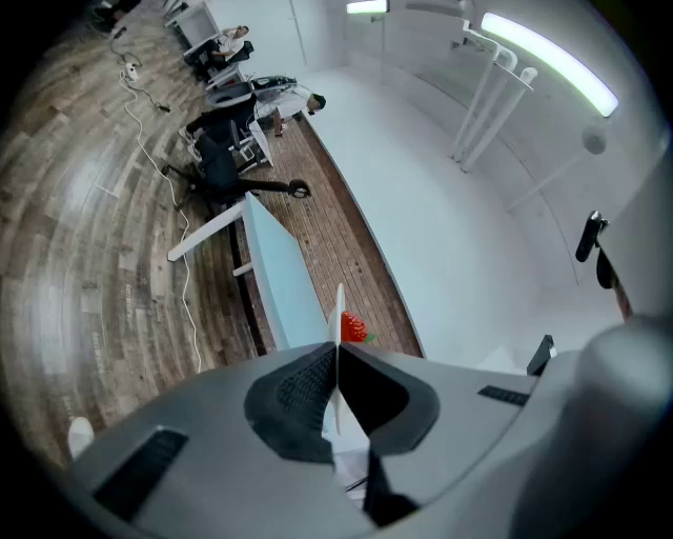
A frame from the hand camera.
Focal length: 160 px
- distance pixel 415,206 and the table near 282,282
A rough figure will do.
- 1.3m
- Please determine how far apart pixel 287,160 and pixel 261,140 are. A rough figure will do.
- 0.4m
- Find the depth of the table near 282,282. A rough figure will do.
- 0.8m
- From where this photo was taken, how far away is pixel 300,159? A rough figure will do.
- 1.7m
